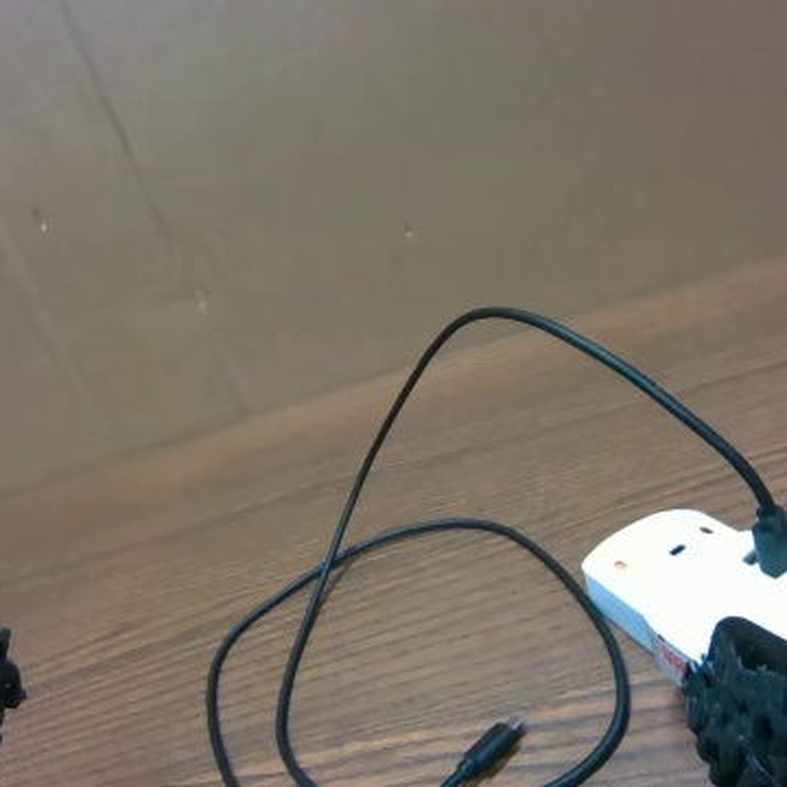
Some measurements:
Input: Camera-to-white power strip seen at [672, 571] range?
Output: The camera is 11.4 inches from the white power strip.
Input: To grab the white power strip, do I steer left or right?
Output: I'd say right.
